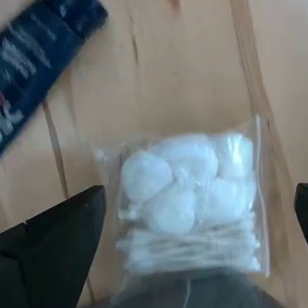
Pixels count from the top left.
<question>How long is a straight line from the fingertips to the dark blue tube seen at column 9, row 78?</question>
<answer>114mm</answer>
